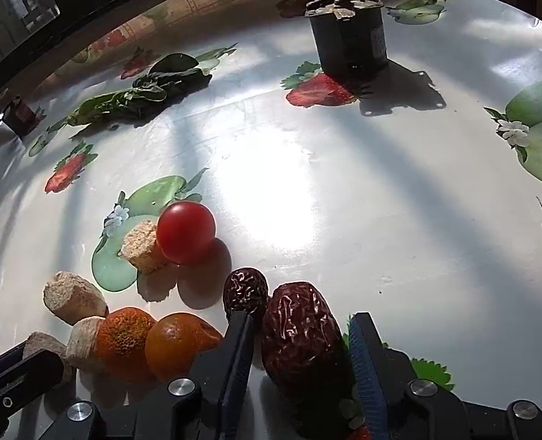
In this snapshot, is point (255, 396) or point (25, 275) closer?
point (255, 396)

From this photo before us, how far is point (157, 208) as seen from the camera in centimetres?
21.5

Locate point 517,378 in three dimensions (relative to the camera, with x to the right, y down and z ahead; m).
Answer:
(0.086, 0.056, 0.089)

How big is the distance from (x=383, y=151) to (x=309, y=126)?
58 mm

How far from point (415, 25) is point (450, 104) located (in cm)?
16.0

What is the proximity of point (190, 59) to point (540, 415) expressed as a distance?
408 mm

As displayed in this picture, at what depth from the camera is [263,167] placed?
207 mm

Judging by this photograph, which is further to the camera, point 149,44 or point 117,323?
point 149,44

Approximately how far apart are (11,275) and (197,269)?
19.2cm

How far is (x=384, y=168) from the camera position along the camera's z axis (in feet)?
0.582

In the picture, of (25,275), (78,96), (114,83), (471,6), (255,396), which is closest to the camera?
(255,396)

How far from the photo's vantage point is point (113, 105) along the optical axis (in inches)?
13.46

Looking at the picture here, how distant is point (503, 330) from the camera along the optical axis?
0.103 meters

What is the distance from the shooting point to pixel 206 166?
0.228 m

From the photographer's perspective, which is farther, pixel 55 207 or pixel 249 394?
pixel 55 207

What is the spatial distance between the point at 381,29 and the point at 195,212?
199 mm

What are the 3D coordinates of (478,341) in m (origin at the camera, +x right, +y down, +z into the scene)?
(0.075, 0.045, 0.104)

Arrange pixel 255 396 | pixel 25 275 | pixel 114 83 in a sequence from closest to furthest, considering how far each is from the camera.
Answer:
pixel 255 396 → pixel 25 275 → pixel 114 83

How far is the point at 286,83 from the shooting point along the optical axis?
0.277m

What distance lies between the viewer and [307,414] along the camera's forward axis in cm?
10.9

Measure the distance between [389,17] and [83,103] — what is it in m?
0.368

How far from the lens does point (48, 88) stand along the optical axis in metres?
0.561

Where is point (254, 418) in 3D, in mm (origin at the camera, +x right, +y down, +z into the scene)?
(-7, 74, 113)
